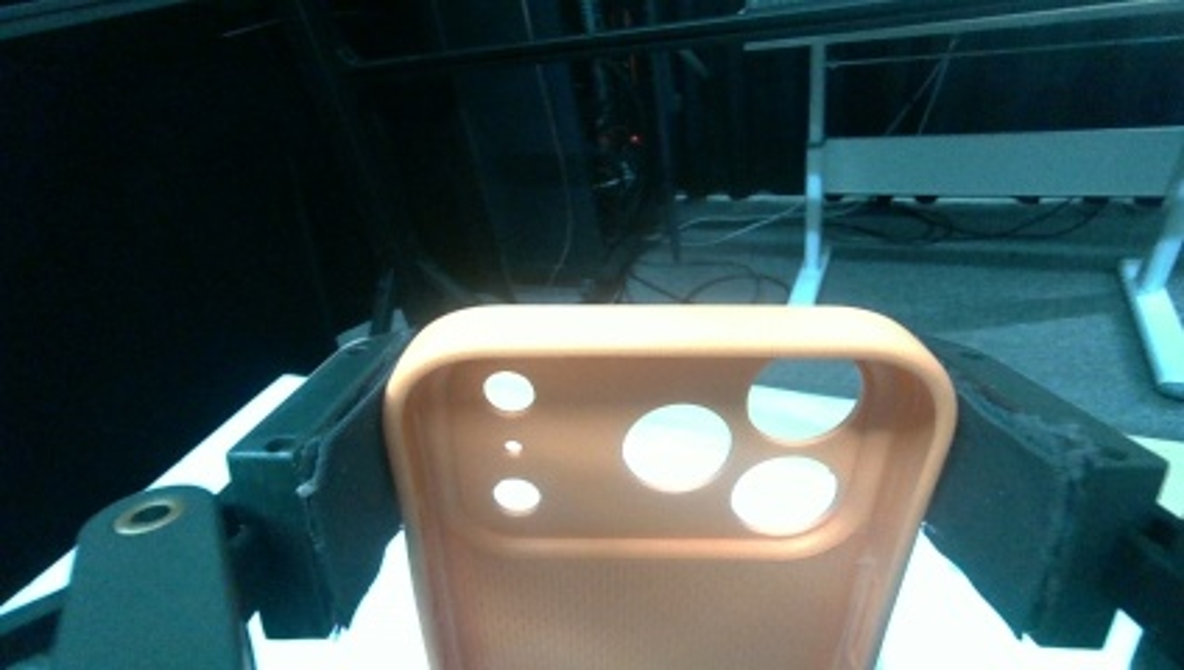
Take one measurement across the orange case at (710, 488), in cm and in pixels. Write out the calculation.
Real size ≈ 7.2 cm
Edge pixels: (397, 488), (931, 488)
Apparent size = 931 − 397 = 534 px
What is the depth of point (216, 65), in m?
1.141
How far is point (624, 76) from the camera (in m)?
1.950
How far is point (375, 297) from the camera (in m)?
1.600
